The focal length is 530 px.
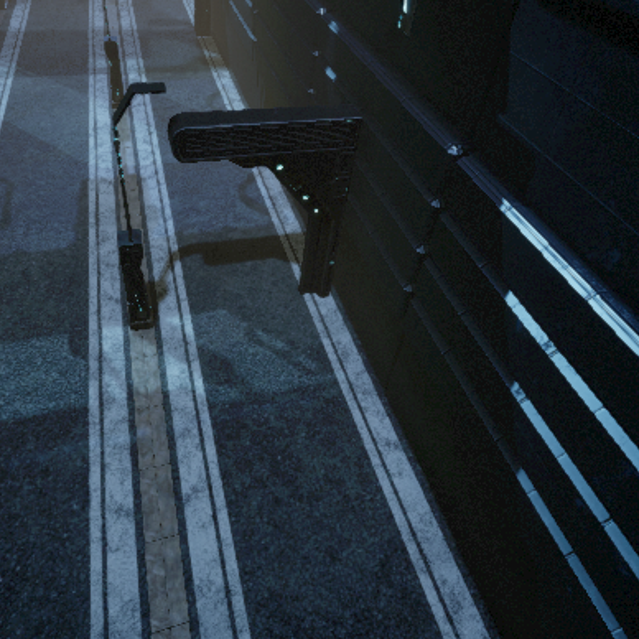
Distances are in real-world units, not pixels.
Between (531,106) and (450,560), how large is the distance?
24.4ft

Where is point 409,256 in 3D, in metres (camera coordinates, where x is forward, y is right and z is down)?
(9.00, 1.52, -1.13)

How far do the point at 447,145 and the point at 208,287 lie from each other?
7.50 meters

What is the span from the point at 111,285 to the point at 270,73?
796 centimetres

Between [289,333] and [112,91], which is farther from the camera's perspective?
[112,91]

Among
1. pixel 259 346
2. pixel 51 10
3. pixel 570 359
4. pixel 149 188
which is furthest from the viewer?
pixel 51 10

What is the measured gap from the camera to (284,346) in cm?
1214

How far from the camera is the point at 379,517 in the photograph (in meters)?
9.96

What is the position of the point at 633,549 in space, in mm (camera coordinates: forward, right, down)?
(5904, 3161, 2256)

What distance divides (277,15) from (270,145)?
21.7ft

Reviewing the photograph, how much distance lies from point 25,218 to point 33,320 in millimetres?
3875

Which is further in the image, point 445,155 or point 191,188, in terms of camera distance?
point 191,188

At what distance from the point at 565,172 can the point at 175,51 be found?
2185 centimetres

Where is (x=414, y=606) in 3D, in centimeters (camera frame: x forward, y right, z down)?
(915, 146, 440)

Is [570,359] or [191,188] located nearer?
[570,359]

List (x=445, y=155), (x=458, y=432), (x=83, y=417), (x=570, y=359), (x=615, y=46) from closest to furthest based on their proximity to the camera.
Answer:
(x=615, y=46)
(x=570, y=359)
(x=445, y=155)
(x=458, y=432)
(x=83, y=417)

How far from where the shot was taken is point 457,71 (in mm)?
7061

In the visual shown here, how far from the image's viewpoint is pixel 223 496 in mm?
9825

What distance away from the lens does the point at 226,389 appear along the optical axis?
11230mm

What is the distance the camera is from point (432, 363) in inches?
353

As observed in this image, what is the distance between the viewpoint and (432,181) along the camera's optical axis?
25.7 feet

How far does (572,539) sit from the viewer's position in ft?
21.7

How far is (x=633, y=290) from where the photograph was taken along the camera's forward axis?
17.3ft
